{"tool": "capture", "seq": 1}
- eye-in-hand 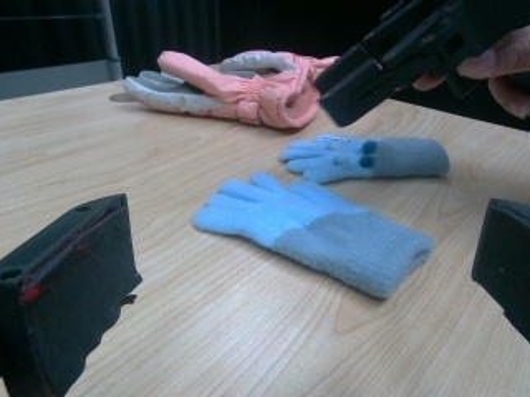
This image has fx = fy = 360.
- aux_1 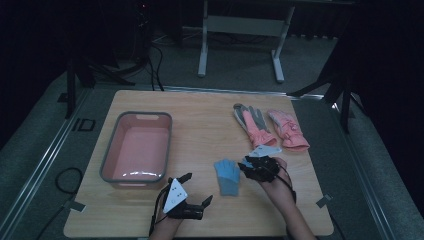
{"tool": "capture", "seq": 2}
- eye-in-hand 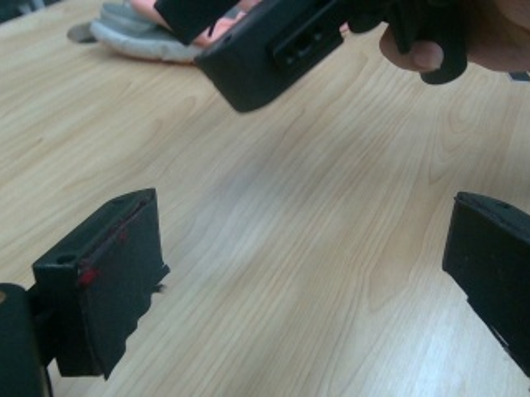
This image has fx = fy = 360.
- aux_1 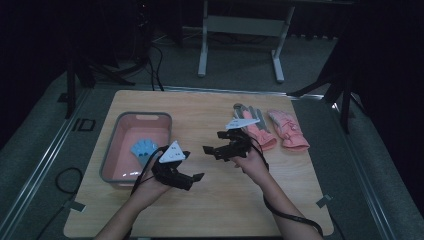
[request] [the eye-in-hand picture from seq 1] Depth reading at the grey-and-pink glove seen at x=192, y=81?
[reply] 374 mm
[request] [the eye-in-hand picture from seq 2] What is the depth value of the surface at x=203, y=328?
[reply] 206 mm
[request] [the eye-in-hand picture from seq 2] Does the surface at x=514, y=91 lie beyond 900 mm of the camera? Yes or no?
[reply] no
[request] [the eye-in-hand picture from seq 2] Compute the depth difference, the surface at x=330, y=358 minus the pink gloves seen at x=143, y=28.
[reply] -157 mm
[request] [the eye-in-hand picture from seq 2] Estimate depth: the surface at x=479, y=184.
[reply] 291 mm
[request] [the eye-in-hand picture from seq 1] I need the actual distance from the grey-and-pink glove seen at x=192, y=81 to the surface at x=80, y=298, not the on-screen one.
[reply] 336 mm
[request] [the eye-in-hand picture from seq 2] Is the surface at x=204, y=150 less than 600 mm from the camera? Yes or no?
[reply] yes
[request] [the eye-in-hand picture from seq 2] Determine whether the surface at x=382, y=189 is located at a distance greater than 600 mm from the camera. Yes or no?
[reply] no
